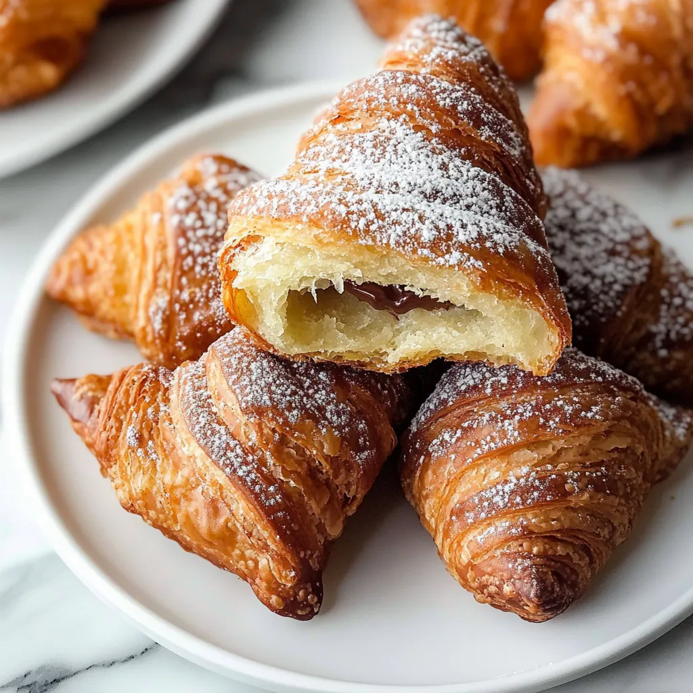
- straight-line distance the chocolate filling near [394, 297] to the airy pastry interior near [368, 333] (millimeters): 12
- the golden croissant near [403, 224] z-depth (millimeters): 347
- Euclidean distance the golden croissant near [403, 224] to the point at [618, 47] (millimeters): 187
